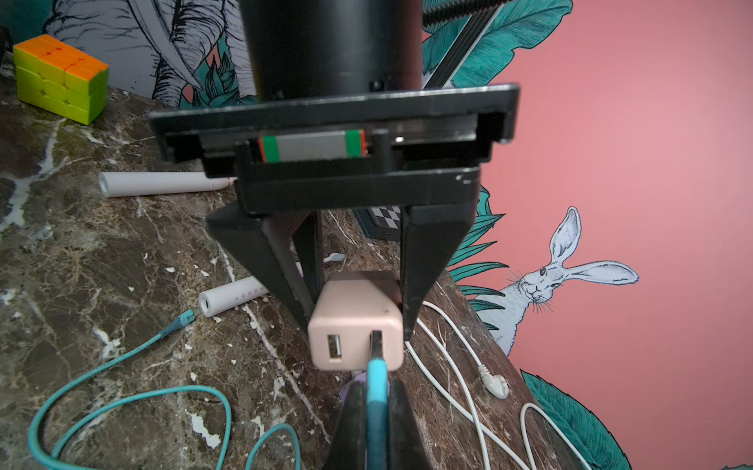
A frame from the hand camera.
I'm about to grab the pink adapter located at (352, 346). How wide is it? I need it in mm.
Looks like 39 millimeters.

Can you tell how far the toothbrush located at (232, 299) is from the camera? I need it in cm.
27.3 centimeters, roughly.

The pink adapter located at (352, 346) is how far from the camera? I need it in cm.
11.0 centimeters, roughly.

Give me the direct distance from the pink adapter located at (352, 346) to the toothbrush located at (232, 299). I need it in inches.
I'd say 8.4 inches.

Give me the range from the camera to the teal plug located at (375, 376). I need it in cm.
It's about 8.9 centimeters away.

